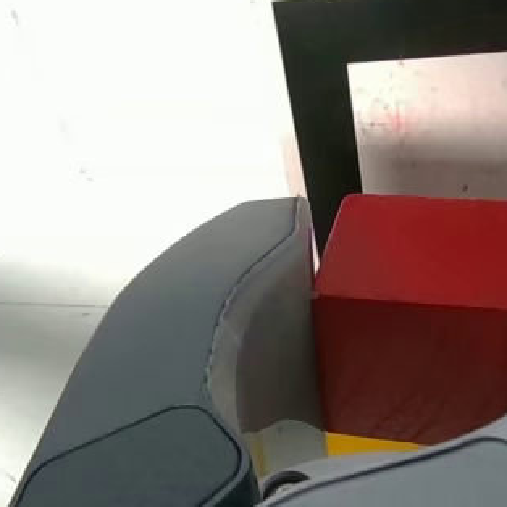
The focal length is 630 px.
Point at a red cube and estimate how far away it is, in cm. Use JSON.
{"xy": [417, 309], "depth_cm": 11.1}
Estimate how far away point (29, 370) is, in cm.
29.4
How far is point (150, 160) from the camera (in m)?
0.206
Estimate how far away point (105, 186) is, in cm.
21.7
